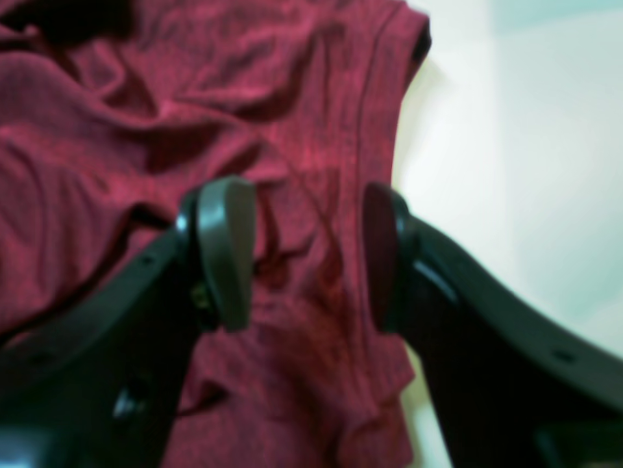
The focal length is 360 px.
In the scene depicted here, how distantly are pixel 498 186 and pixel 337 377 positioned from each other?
12.9 centimetres

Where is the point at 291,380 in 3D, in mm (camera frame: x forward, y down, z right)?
(138, 57, -8)

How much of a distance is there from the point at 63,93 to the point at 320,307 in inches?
5.50

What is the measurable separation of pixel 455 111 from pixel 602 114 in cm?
9.5

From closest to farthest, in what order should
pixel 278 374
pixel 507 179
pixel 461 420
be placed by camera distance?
pixel 461 420 → pixel 278 374 → pixel 507 179

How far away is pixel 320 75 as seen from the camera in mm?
169

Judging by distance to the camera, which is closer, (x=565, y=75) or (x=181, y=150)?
(x=181, y=150)

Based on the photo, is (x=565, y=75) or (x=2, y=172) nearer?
(x=2, y=172)

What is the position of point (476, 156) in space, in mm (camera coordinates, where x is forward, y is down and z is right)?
(189, -41, 87)

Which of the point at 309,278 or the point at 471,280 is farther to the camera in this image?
the point at 309,278

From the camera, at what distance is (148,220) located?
14.8 centimetres

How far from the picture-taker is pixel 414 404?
15.3 cm

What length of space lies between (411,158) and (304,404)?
0.411 ft

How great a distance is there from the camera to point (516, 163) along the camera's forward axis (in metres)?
0.192

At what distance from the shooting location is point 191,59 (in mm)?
163

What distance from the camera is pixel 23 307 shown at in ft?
0.435

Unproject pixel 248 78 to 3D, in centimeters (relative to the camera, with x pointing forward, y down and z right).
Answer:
(16.4, -7.2, -2.9)

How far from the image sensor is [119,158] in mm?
151

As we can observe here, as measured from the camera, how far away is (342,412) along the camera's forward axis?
0.451 feet

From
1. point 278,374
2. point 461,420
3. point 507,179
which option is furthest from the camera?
point 507,179

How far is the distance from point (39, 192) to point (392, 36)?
0.171 meters

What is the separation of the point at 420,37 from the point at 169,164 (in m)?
0.141

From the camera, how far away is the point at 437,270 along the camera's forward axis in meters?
0.076
